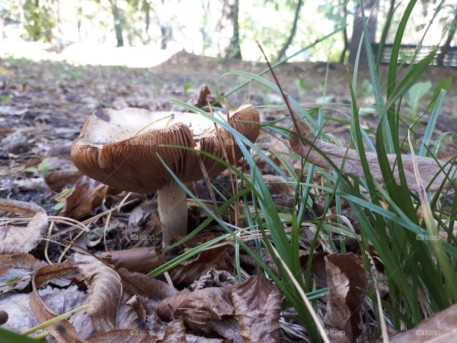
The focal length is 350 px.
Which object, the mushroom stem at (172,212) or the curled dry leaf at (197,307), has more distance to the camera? I'd go with the mushroom stem.
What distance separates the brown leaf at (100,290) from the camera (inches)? Estimated at 5.7 inches.
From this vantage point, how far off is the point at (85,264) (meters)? 0.157 meters, roughly.
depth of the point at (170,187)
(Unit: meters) I'd estimate 0.203 meters.
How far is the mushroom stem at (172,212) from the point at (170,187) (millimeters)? Somewhere around 15 millimeters.
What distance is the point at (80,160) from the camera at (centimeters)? I'd say 16.8 centimeters.
